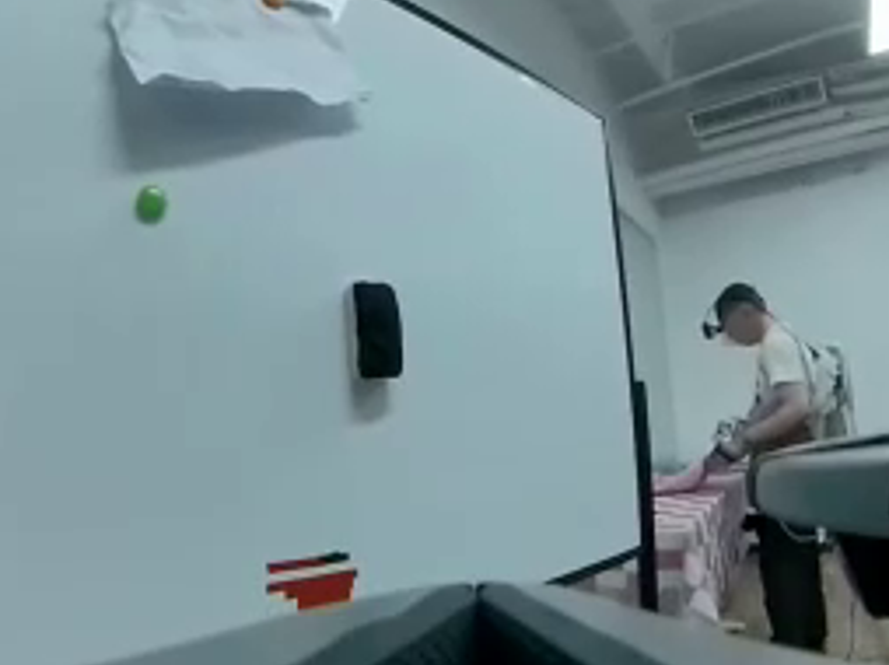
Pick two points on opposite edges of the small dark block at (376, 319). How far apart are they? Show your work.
Real span ≈ 11.0 cm
Edge pixels: (376, 281), (376, 379)
Span in the image = 379 − 281 = 98 px
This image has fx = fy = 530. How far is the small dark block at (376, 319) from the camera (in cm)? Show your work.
Distance from the camera = focal length × real span ÷ span in the image = 530 × 11.0 ÷ 98 = 59.5 cm
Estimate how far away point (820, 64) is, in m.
3.550
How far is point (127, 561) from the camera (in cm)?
39.0
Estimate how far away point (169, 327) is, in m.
0.460
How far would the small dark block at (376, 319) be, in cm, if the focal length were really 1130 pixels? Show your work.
Distance from the camera = focal length × real span ÷ span in the image = 1130 × 11.0 ÷ 98 = 126.8 cm
